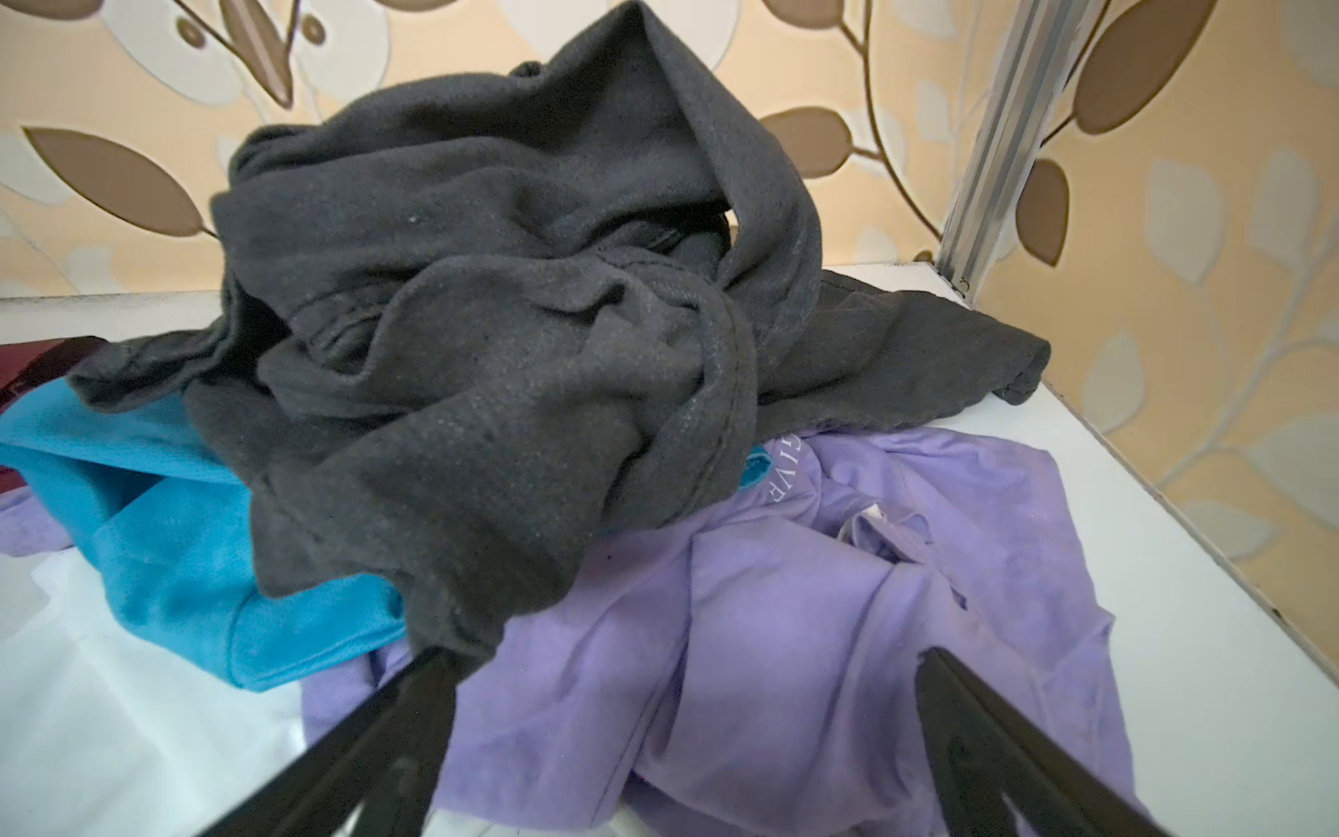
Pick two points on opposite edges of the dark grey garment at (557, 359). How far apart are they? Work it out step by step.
True size ≈ 13.9 cm
Edge pixels: (421, 81), (639, 527)
Size in pixels = √((639 − 421)² + (527 − 81)²) = 496 px
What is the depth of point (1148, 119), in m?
0.31
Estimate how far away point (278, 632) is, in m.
0.14
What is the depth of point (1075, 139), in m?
0.36
